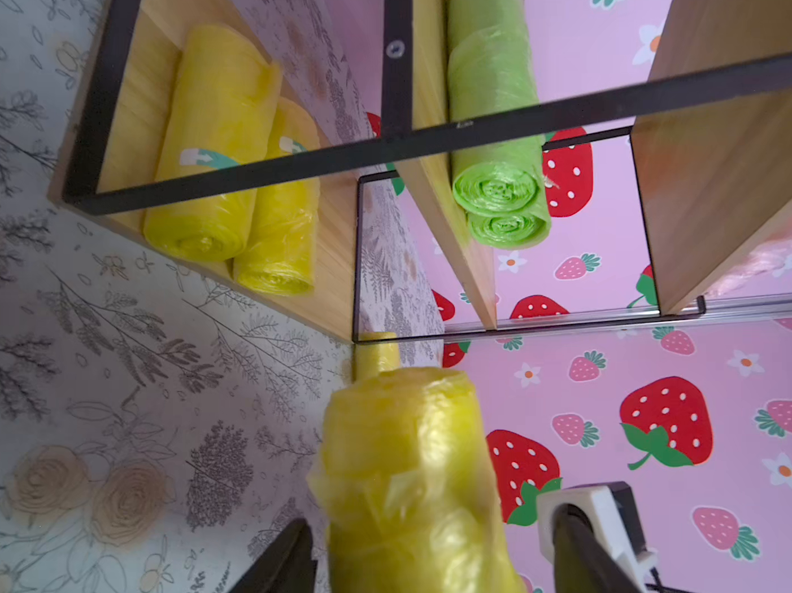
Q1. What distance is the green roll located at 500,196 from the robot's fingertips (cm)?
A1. 16.2 cm

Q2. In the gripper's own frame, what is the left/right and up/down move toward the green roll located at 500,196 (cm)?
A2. 3.3 cm to the right, 4.9 cm up

